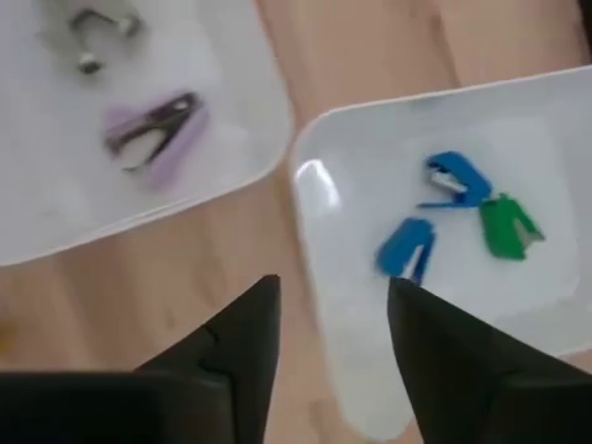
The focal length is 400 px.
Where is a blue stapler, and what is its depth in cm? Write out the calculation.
Pixel: (454, 174)
Endpoints: (429, 180), (487, 180)
Size in pixels = 487 - 429 = 58 px
Actual size ≈ 3.2 cm
Depth = focal length · actual size / size in pixels = 400 · 3.2 / 58 = 22.1 cm
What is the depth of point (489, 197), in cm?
25.1
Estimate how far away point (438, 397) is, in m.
0.076
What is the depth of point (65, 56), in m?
0.218
